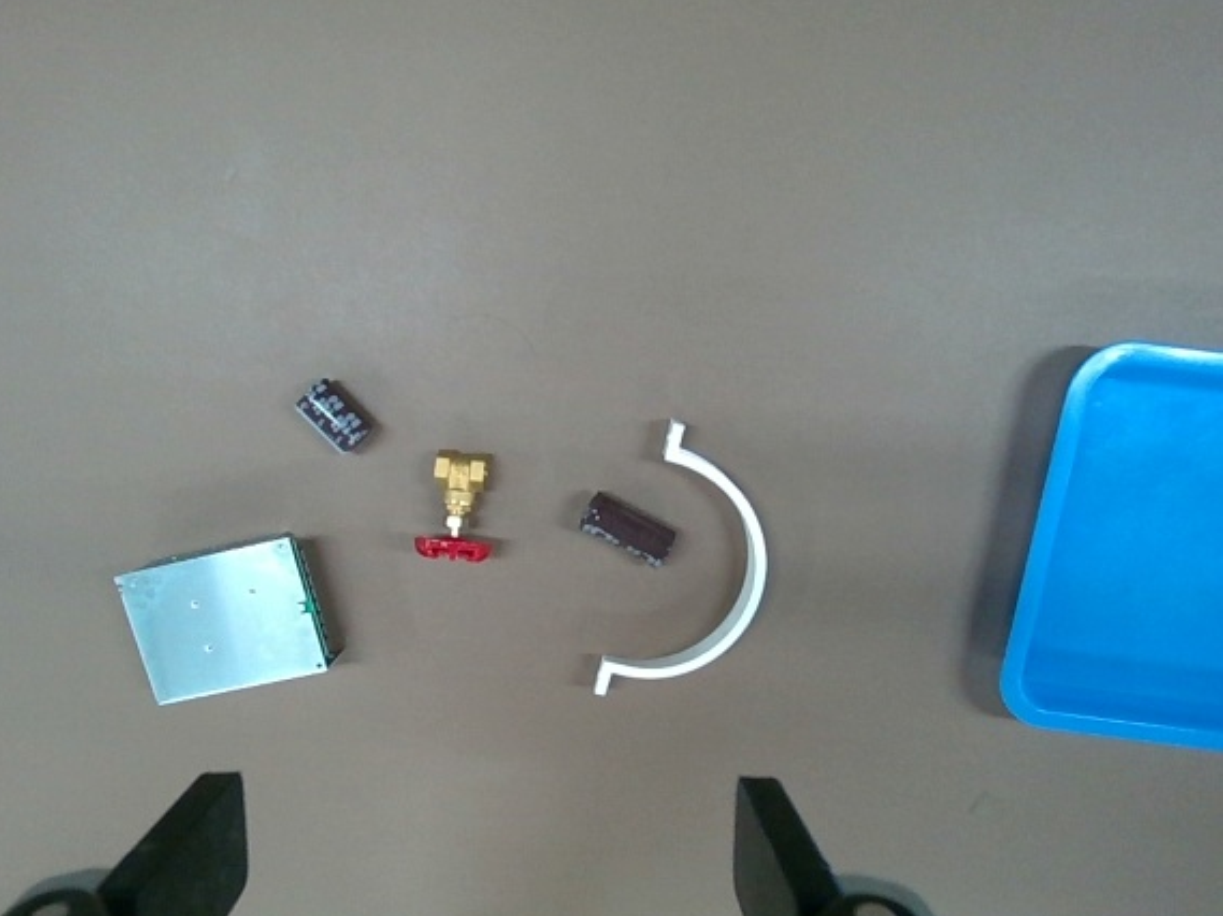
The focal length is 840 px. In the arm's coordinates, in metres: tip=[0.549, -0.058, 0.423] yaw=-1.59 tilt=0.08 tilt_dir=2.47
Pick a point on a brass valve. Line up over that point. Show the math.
Brass valve: at (461, 471)
Going straight down, the gripper lands at: (556, 505)
Offset right in the picture ≈ -0.063 m
Offset up in the picture ≈ 0.027 m
Picture right, in the arm's axes = (cos(yaw), sin(yaw)) = (cos(-1.59), sin(-1.59)) = (-0.019, -1.000)
Picture up, in the arm's axes = (-sin(yaw), cos(yaw)) = (1.000, -0.019)
Move = offset right × picture right + offset up × picture up = -0.063 × (-0.019, -1.000) + 0.027 × (1.000, -0.019) = (0.028, 0.062) m
Target = tip + move = (0.549, -0.058) + (0.028, 0.062) = (0.577, 0.004) m
Length of the move = √(0.028² + 0.062²) = 0.068 m
Lined up before the move (within 0.02 m)? 0.068 ≥ 0.02, so no
